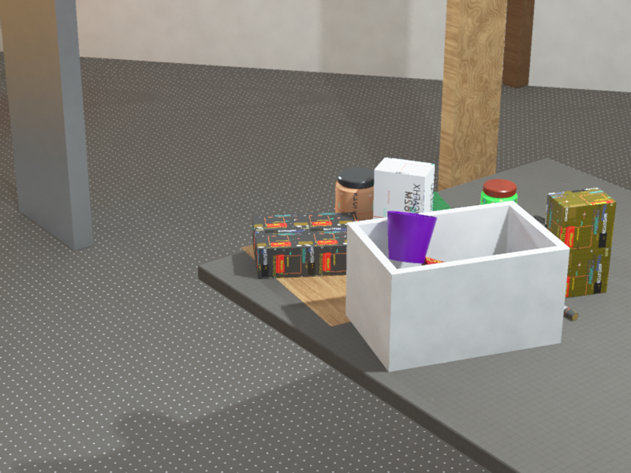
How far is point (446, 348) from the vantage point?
81.60 inches

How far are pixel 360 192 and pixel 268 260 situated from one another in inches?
9.55

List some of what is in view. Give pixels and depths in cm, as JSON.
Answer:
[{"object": "box", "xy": [584, 236], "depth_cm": 224.4}]

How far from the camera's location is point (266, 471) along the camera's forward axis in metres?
3.038

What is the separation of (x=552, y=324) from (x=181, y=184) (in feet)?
8.715

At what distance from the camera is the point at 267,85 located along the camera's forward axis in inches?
221.80

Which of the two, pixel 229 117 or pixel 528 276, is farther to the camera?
pixel 229 117

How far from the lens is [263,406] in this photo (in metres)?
3.296

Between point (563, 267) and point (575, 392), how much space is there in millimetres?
205

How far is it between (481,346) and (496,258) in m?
0.153

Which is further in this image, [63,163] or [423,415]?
[63,163]

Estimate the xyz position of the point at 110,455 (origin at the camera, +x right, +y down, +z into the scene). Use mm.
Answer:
(-483, 515, 3096)

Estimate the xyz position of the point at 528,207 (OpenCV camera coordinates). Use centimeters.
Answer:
(42.8, -5.8, 264.7)

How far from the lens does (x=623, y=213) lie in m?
2.624

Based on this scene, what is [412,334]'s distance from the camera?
2.040 m

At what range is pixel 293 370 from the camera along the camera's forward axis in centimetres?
345.5

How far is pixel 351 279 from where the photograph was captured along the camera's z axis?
217.3 centimetres

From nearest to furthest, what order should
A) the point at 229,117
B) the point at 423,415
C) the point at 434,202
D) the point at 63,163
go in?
the point at 423,415
the point at 434,202
the point at 63,163
the point at 229,117
